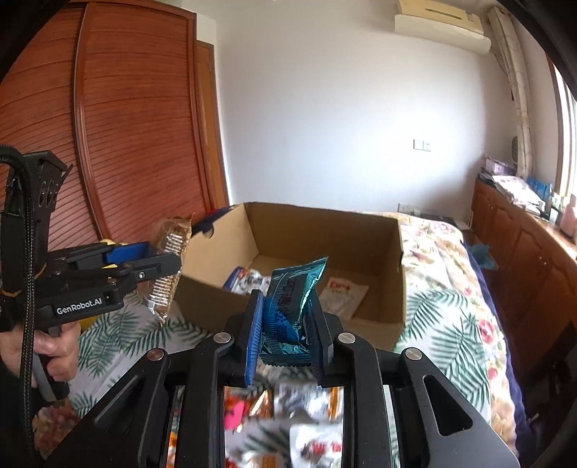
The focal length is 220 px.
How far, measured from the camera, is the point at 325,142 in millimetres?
1804

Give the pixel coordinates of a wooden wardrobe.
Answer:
[108,107]

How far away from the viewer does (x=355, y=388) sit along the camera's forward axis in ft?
0.171

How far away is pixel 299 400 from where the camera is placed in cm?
20.1

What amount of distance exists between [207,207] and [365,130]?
4.625 feet

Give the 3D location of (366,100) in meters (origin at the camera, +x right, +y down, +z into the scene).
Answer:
(0.696, -1.145, 1.487)

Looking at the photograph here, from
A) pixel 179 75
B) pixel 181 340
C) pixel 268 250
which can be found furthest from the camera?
pixel 179 75

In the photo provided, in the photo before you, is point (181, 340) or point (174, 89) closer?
point (181, 340)

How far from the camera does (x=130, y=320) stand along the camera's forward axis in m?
0.324

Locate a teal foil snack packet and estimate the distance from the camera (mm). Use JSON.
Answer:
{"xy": [288, 306], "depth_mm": 109}

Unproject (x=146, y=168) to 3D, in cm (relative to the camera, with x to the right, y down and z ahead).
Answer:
(-62.6, -32.5, 84.7)

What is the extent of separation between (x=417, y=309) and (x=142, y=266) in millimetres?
387

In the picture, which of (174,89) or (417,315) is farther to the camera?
(174,89)

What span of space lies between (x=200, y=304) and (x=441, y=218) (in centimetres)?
210.8

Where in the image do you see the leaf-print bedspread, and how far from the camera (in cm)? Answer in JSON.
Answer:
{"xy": [443, 324], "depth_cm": 27.3}

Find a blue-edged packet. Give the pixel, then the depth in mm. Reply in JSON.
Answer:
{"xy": [245, 279], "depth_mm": 398}

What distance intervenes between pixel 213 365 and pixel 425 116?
81.08 inches

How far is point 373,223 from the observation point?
1.174 ft

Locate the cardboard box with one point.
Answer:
(392, 259)

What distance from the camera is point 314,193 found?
6.845ft

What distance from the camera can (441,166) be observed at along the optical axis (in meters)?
1.490

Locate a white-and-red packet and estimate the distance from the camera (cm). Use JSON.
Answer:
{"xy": [340, 293], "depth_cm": 36.0}

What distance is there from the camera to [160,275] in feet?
0.503
